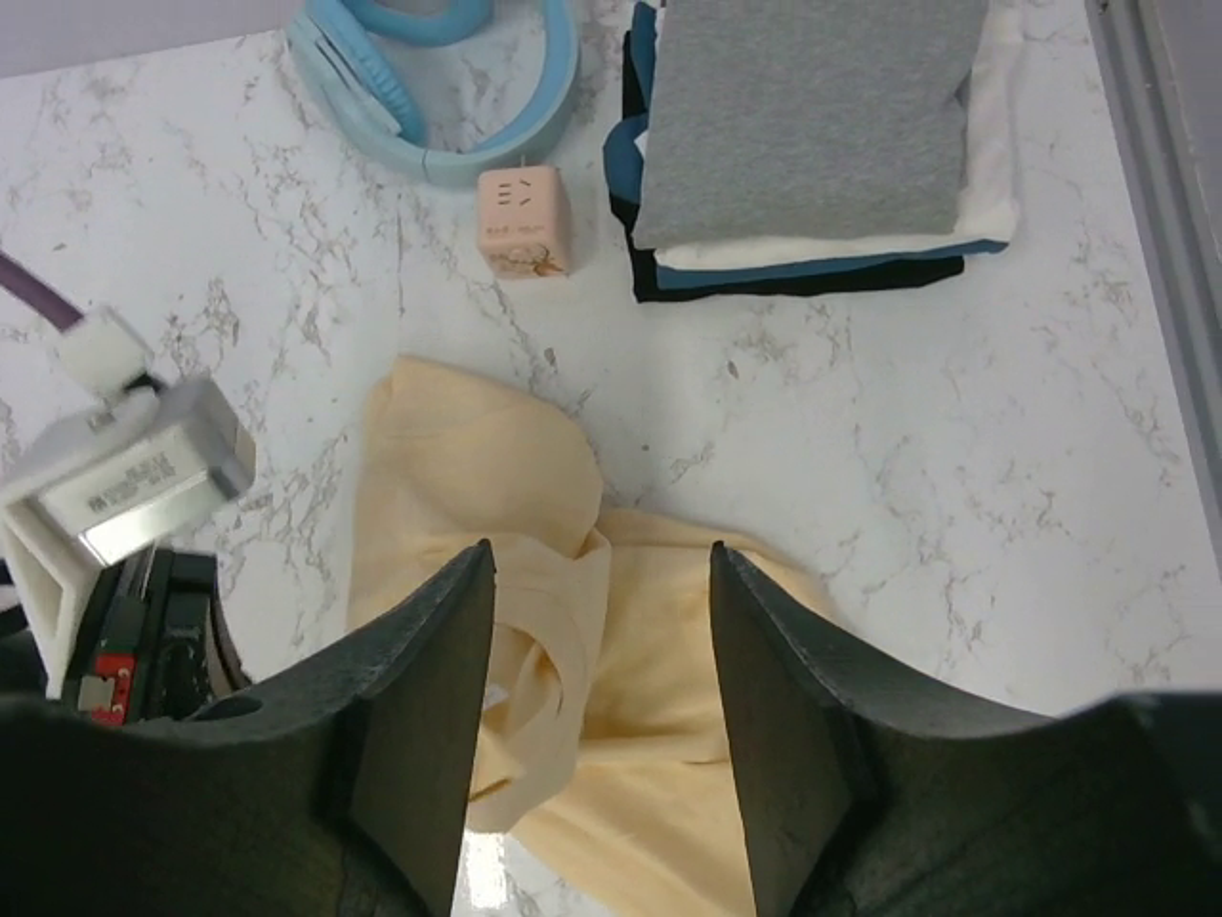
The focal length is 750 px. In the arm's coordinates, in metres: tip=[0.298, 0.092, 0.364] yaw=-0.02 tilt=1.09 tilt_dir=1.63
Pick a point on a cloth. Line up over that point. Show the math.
Cloth: at (604, 749)
Spot straight below the gripper: (688, 606)
Offset right in the picture: about -0.052 m
Offset up in the picture: about -0.085 m
Picture right, in the arm's axes = (cos(yaw), sin(yaw)) = (cos(-0.02), sin(-0.02)) = (1.000, -0.020)
Picture up, in the arm's axes = (-sin(yaw), cos(yaw)) = (0.020, 1.000)
Move = offset right * picture right + offset up * picture up = -0.052 * (1.000, -0.020) + (-0.085) * (0.020, 1.000) = (-0.054, -0.084) m
New position = tip + move = (0.298, 0.092) + (-0.054, -0.084) = (0.244, 0.008) m
Length of the move = sqrt((-0.054)^2 + (-0.084)^2) = 0.100 m
Lined up before moving (within 0.02 m)? 0.100 >= 0.02, so no
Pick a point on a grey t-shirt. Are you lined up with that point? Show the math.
Grey t-shirt: at (808, 115)
Spot straight below the gripper: (688, 606)
Offset right in the picture: about 0.083 m
Offset up in the picture: about 0.273 m
Picture right, in the arm's axes = (cos(yaw), sin(yaw)) = (cos(-0.02), sin(-0.02)) = (1.000, -0.020)
Picture up, in the arm's axes = (-sin(yaw), cos(yaw)) = (0.020, 1.000)
Move = offset right * picture right + offset up * picture up = 0.083 * (1.000, -0.020) + 0.273 * (0.020, 1.000) = (0.088, 0.271) m
New position = tip + move = (0.298, 0.092) + (0.088, 0.271) = (0.386, 0.363) m
Length of the move = sqrt(0.088^2 + 0.271^2) = 0.285 m
Lined up (within 0.02 m)? 0.285 >= 0.02, so no
